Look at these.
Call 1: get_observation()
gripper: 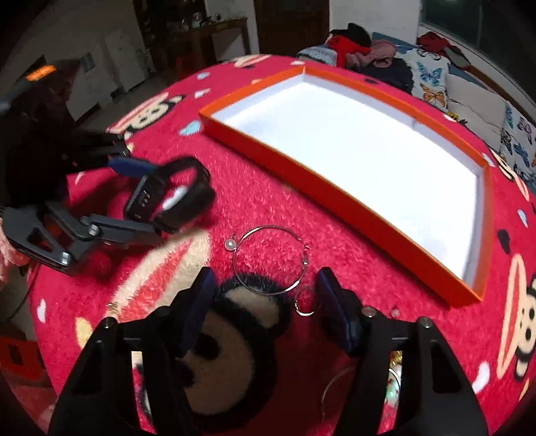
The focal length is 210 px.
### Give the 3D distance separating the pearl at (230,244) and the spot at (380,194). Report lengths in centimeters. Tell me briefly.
12.5 centimetres

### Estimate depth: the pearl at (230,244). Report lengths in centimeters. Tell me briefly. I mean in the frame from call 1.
14.1 centimetres or so.

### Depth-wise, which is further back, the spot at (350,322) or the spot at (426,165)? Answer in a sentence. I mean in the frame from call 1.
The spot at (426,165) is further.

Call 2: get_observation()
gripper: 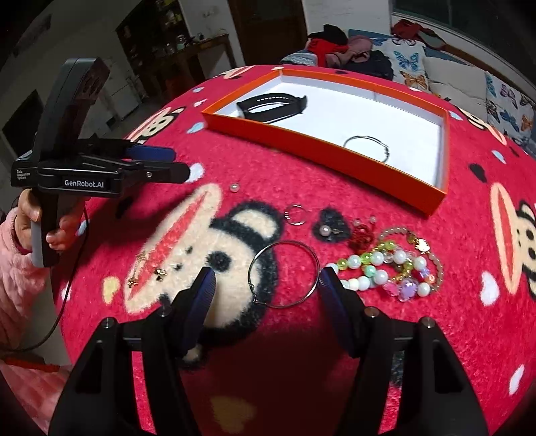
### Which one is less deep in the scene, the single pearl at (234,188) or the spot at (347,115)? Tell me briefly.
Going with the single pearl at (234,188).

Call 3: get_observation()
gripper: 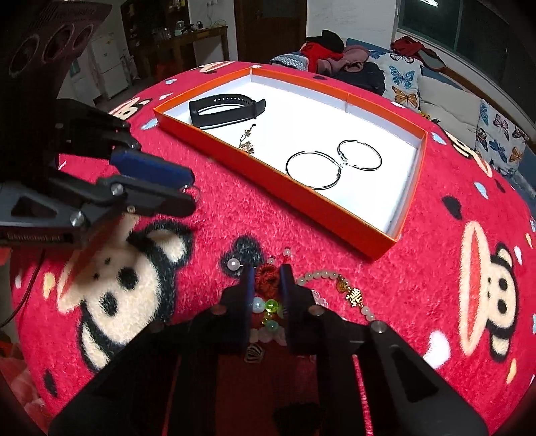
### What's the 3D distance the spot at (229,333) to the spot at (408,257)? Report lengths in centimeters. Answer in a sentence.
I'd say 14.0 centimetres.

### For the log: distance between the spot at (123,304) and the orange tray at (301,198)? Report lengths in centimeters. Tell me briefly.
approx 14.8 centimetres

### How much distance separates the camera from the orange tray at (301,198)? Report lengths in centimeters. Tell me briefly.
13.6 centimetres from the camera.

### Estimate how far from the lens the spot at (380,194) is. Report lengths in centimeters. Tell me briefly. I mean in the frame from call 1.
Around 15.0 centimetres.

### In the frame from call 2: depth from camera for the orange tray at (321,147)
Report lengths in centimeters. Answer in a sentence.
I'd estimate 16.8 centimetres.

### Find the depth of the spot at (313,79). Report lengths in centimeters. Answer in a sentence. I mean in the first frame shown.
The depth is 25.6 centimetres.

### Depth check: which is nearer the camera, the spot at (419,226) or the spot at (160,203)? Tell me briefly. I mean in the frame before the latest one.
The spot at (419,226), it seems.

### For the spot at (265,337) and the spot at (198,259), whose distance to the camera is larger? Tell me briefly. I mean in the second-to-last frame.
The spot at (198,259), by depth.

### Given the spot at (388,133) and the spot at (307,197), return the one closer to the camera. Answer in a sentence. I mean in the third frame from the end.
The spot at (307,197) is nearer the lens.

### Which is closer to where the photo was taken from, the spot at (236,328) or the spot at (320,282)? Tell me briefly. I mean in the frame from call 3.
The spot at (236,328).

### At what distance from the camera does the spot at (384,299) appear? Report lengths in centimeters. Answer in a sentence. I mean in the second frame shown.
It's roughly 11.4 centimetres from the lens.

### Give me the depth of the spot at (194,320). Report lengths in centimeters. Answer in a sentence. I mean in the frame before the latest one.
It's roughly 8.1 centimetres from the lens.

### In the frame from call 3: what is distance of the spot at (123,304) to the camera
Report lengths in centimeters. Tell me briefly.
10.9 centimetres or so.

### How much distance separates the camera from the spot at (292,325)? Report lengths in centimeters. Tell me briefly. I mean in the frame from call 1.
Estimated at 10.9 centimetres.

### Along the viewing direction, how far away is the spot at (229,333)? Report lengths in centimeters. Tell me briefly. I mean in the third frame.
Looks like 6.9 centimetres.

